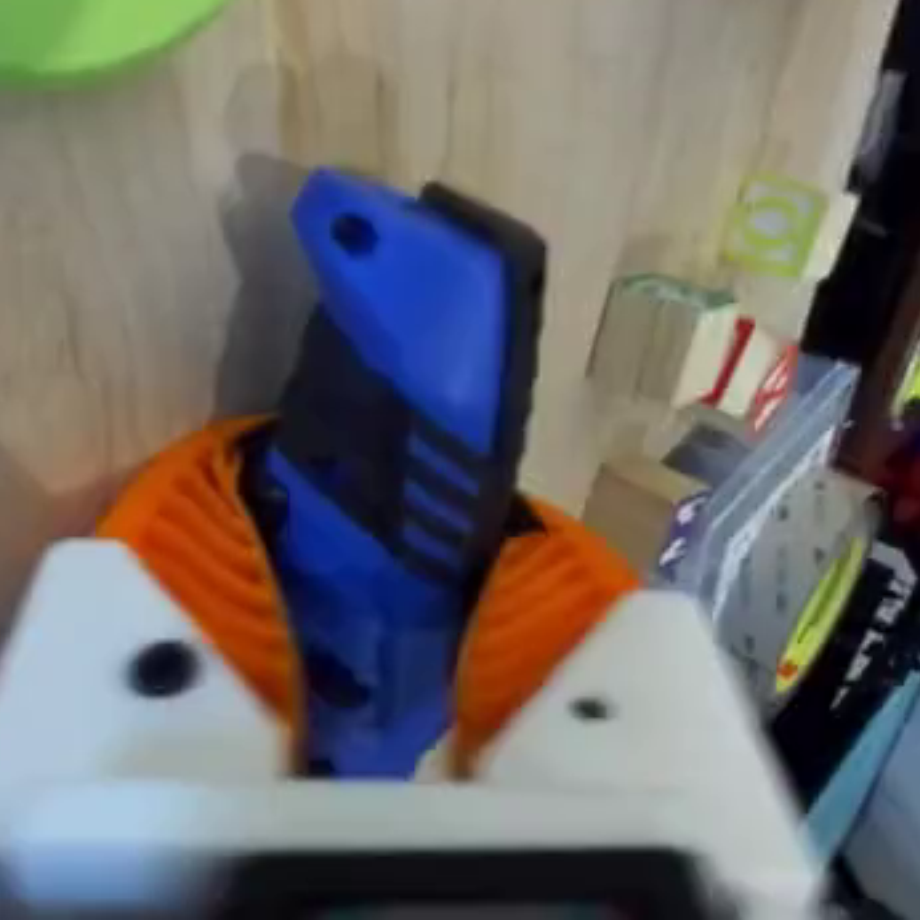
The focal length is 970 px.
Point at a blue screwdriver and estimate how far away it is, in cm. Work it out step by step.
Pixel: (392, 469)
Opposite edges: (255, 460), (512, 501)
Apparent size = sqrt((512 - 255)^2 + (501 - 460)^2) = 260 px
True size ≈ 4.7 cm
Depth = focal length * true size / apparent size = 970 * 4.7 / 260 = 17.5 cm
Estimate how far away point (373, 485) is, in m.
0.171
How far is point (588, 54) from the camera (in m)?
0.230
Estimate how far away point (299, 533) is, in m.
0.178
